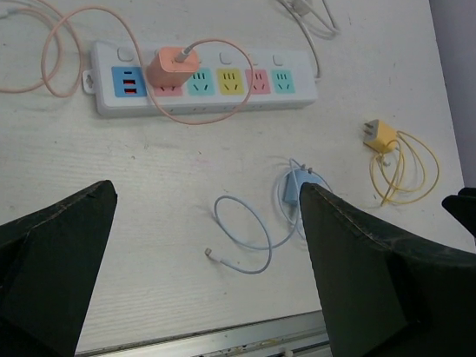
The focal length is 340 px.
If a laser dot intended for the white power strip fell on the yellow plug, would the dot be off to the right or left of where it should be?
=> Right.
If the frame were rotated by one half-turn, where would the yellow plug sit relative to the white power strip, right or left?
=> Left.
